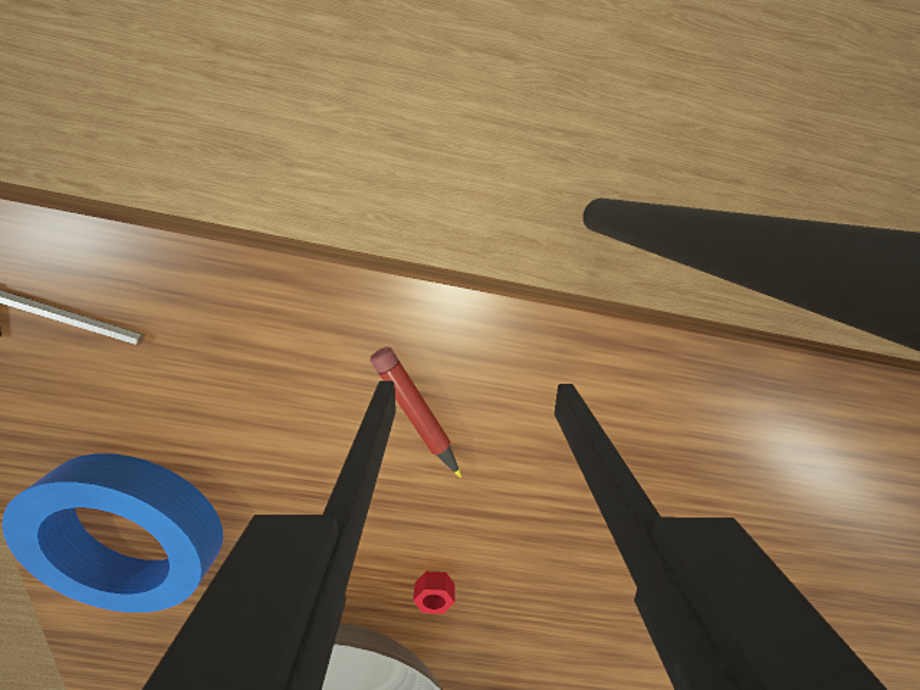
What's the remaining forward stroke to the bowl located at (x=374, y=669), in m?

approximately 0.067 metres

Give the distance from the end effector fingertips to the roll of tape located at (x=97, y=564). Answer in m.

approximately 0.299 metres

The marker: lateral and vertical shift needed to align the TCP, in m?

left: 0.030 metres, down: 0.029 metres

How far across, left or right, is the bowl from the jaws, in m?

left: 0.077 metres

